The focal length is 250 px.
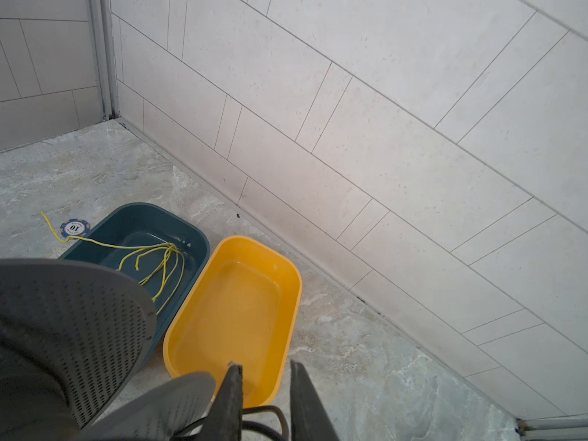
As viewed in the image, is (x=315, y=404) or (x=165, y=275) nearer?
(x=315, y=404)

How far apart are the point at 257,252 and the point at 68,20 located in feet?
1.827

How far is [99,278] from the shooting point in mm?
104

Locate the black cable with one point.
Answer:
(267, 409)

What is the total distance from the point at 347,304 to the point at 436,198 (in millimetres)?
260

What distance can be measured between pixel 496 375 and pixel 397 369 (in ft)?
0.746

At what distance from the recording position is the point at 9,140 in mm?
453

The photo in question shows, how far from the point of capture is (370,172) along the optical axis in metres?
0.457

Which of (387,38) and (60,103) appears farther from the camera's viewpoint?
(60,103)

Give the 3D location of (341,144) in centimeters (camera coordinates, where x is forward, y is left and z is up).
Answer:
(45.3, -7.9, 12.1)

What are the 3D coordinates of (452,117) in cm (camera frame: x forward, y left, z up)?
(37.9, -21.4, 13.1)

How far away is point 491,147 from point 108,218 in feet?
1.834

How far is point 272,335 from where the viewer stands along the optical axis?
41.8 cm

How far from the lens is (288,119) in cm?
46.6

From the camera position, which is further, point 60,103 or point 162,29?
point 60,103

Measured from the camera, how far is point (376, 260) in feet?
1.765

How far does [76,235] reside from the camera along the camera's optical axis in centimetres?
37.2

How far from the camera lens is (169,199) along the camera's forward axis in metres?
0.504
